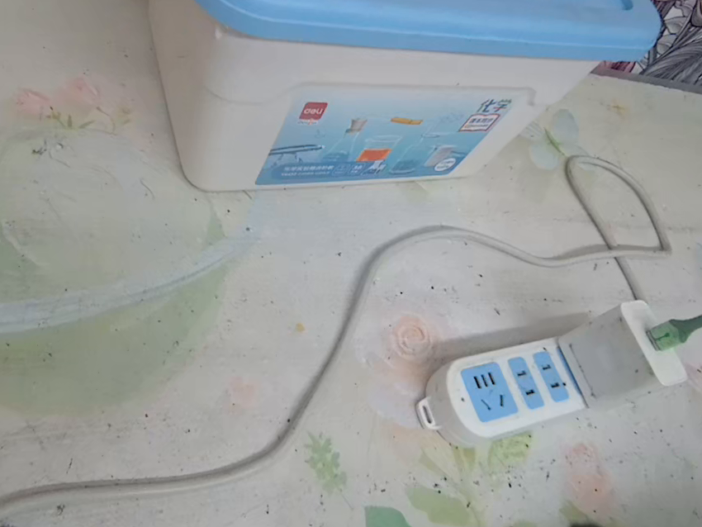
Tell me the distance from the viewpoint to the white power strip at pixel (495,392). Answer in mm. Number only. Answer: 372
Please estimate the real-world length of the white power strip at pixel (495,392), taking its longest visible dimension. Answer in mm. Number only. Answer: 158
